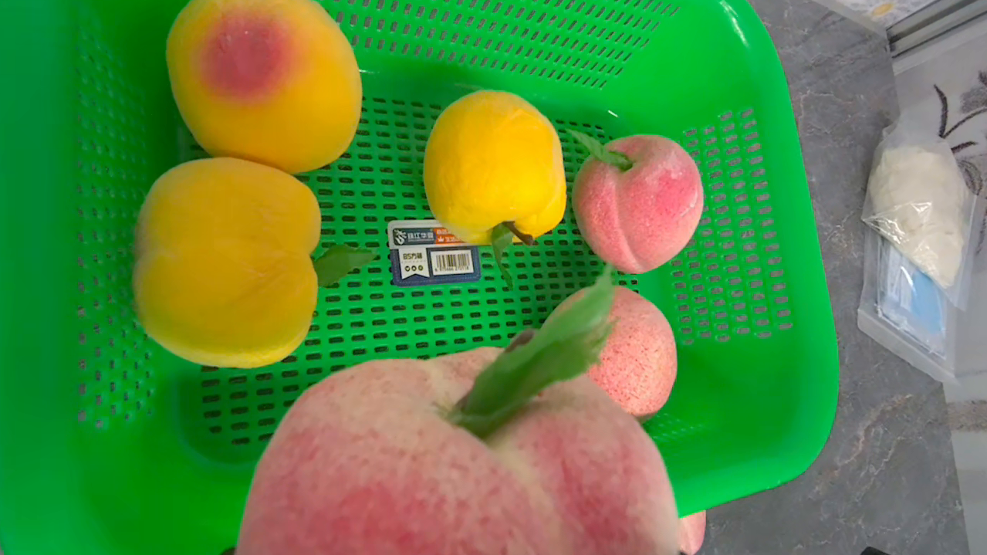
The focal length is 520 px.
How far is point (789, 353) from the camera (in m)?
0.294
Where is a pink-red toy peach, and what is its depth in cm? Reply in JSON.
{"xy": [639, 186], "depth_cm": 29.3}
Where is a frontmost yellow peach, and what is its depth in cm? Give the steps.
Pixel: (263, 70)
Edges: (170, 79), (360, 79)
Apparent size = 360 − 170 = 190 px
Actual size ≈ 7.4 cm
Depth = focal length × actual size ÷ apparent size = 520 × 7.4 ÷ 190 = 20.3 cm
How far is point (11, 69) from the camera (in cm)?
14.0
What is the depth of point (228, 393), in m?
0.239
